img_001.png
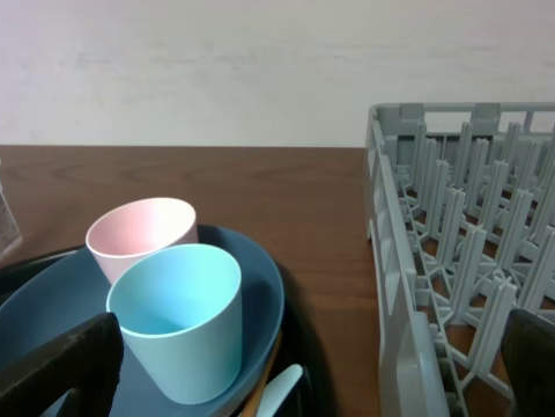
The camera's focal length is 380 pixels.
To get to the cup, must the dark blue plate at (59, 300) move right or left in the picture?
right

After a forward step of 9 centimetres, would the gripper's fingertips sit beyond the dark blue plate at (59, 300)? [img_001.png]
No.

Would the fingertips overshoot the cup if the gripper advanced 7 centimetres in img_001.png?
No.

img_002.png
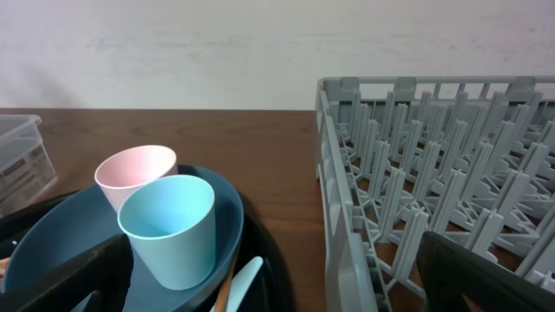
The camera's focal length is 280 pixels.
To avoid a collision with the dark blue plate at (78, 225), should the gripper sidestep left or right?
right

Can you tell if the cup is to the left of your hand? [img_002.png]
Yes.

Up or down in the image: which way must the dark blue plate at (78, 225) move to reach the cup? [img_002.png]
up

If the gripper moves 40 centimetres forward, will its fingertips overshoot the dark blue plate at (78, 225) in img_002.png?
Yes.

